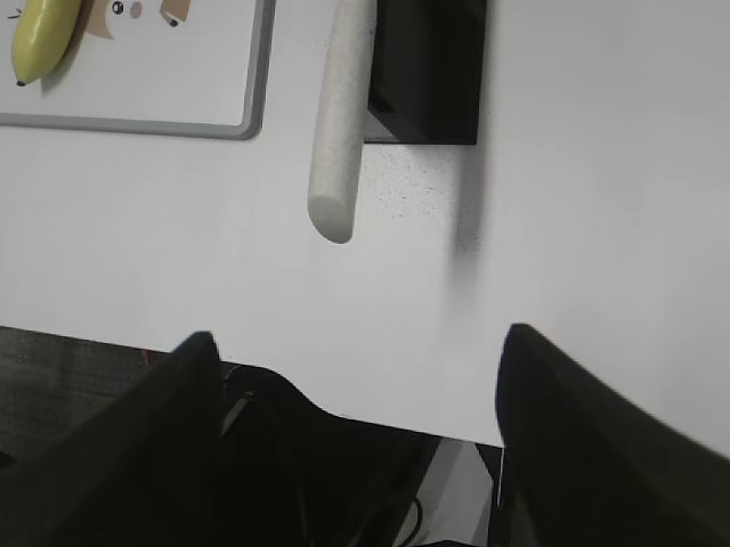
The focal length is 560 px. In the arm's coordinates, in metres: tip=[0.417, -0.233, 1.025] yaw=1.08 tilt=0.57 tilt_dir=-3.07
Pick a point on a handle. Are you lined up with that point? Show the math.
Handle: pixel (346, 86)
Where the gripper would land: (480, 309)
Error right in the image ≈ -0.038 m
Error up in the image ≈ 0.098 m
Image right, in the arm's axes = (cos(yaw), sin(yaw)) = (cos(1.08), sin(1.08)) = (0.471, 0.882)
Image up, in the arm's axes = (-sin(yaw), cos(yaw)) = (-0.882, 0.471)
Move = error right × image right + error up × image up = -0.038 × (0.471, 0.882) + 0.098 × (-0.882, 0.471) = (-0.104, 0.013) m
New position = tip + move = (0.417, -0.233) + (-0.104, 0.013) = (0.313, -0.220) m
Length of the move = √((-0.104)² + 0.013²) = 0.105 m
Lined up (within 0.02 m)? 0.105 ≥ 0.02, so no
